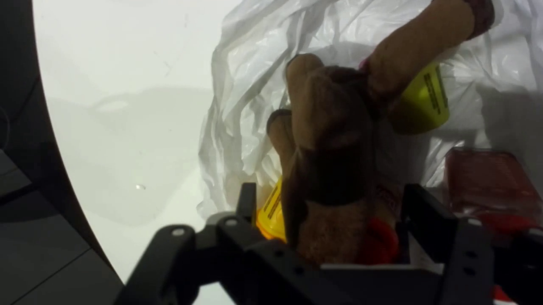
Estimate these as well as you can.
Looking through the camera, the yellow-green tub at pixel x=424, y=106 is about 22 cm away.
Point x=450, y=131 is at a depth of 23 cm.
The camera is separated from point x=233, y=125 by 26 cm.
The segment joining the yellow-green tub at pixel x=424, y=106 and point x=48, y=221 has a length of 231 cm.
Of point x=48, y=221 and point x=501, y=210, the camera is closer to point x=501, y=210.
